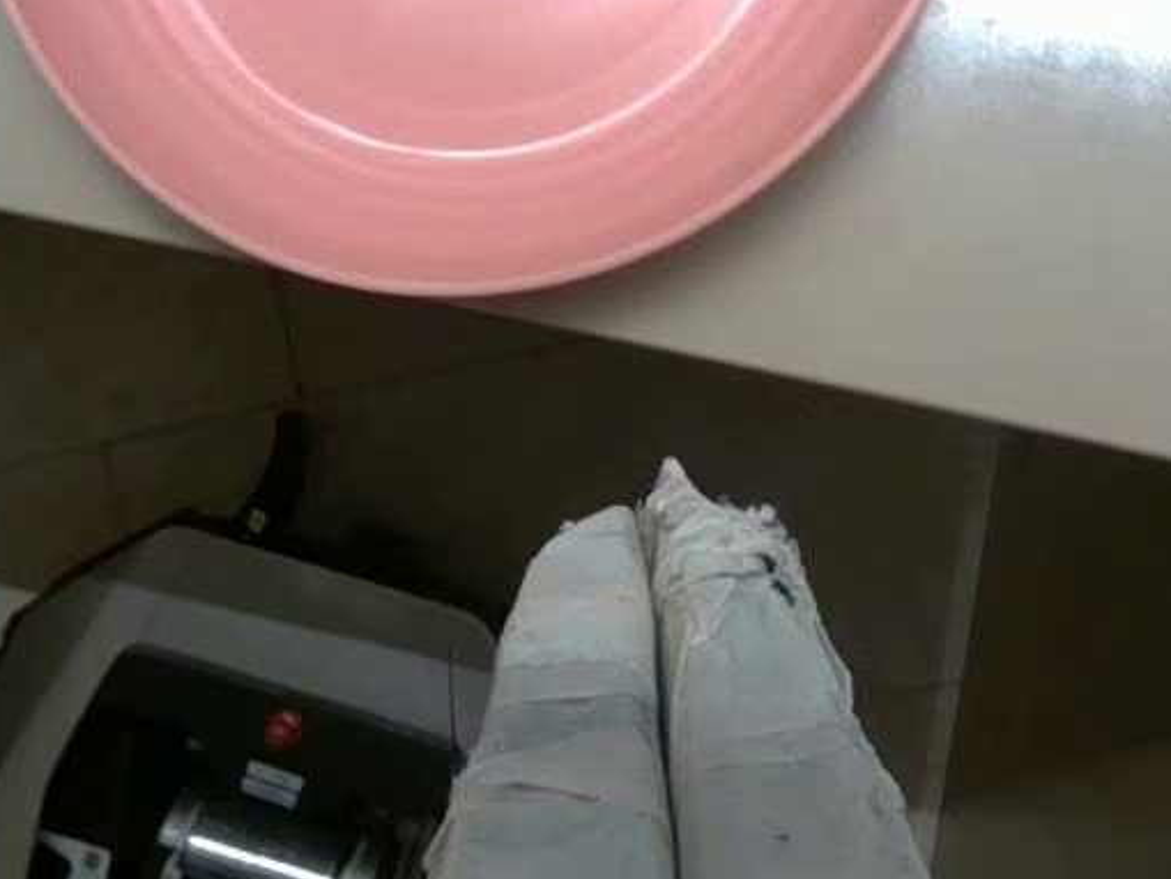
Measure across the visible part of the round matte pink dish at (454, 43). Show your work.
True size ~ 16.8 cm
Opposite edges: (28, 43), (898, 43)
Size in the image = 898 - 28 = 870 px
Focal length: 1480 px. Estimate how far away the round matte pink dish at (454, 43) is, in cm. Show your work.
Depth = focal length * true size / size in the image = 1480 * 16.8 / 870 = 28.6 cm
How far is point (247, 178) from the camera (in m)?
0.301
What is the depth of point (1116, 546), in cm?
72.1
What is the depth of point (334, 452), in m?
1.219
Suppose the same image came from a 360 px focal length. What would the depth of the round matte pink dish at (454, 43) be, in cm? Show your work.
Depth = focal length * true size / size in the image = 360 * 16.8 / 870 = 7.0 cm
